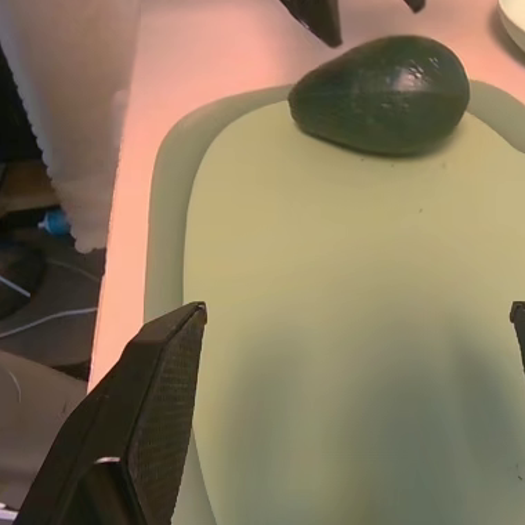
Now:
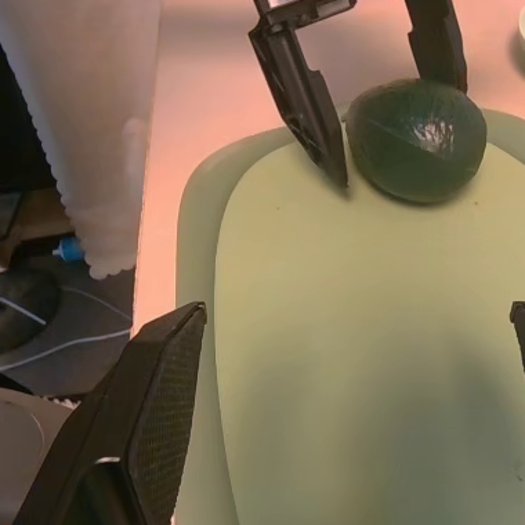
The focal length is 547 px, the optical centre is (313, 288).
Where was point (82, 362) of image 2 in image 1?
[66, 335]
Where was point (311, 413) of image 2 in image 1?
[271, 355]
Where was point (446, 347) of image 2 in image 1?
[406, 297]
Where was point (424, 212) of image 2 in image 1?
[393, 172]
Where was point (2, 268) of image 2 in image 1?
out of view
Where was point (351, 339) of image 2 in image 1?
[314, 288]
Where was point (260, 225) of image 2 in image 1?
[232, 181]
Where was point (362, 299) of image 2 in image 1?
[327, 251]
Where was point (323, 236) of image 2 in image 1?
[293, 193]
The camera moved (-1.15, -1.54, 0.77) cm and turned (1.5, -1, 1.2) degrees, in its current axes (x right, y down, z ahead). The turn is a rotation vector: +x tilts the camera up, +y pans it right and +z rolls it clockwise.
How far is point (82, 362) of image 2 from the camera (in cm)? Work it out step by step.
Match in image 1: (66, 335)
Lens distortion: small
Without the rotation = (66, 335) rotated by (-1.5, 1, -1.2) degrees = (78, 354)
Parallax in y = 354 - 362 = -8 px, too small to triangulate
Depth ≈ 114.7 cm
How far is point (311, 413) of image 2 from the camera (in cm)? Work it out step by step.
Match in image 1: (271, 355)
Lens distortion: small
Without the rotation = (271, 355) rotated by (-1.5, 1, -1.2) degrees = (282, 370)
Parallax in y = 370 - 413 = -43 px
Pixels from centre = 370 - 288 = 82 px
Depth = (focal length * move down - pixels from centre * move ahead) / parallax = (547 * (-1.54) - 82 * 0.77) / (-43) = (-842.38 - 63.14) / (-43) = -905.52 / (-43) = 21.1 cm
